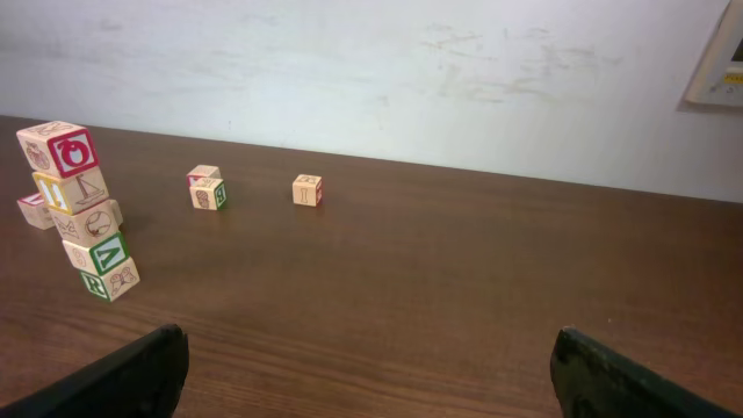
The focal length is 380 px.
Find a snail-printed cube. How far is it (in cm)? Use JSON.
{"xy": [58, 146], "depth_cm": 26.0}
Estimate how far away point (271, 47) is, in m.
0.58
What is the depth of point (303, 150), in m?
0.65
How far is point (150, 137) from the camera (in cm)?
66.2
